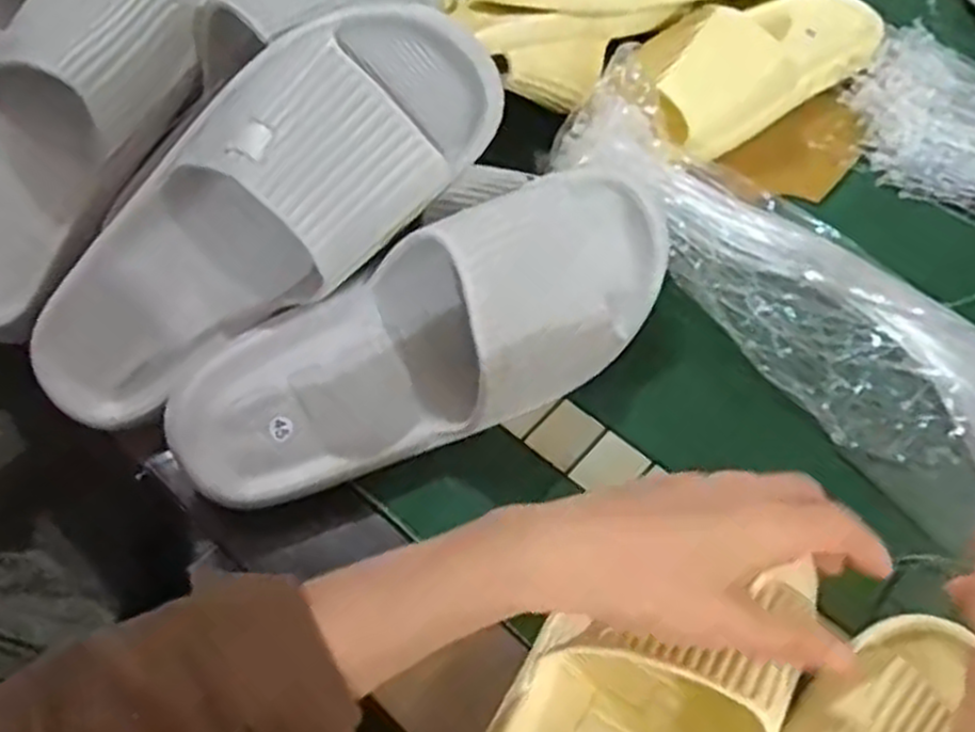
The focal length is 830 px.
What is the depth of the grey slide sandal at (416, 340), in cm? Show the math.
Opposite edges: (169, 446), (667, 234)
Actual size: about 28.8 cm
Apparent size = sqrt((667 - 169)^2 + (446 - 234)^2) = 541 px
Depth = focal length * actual size / apparent size = 830 * 28.8 / 541 = 44.2 cm
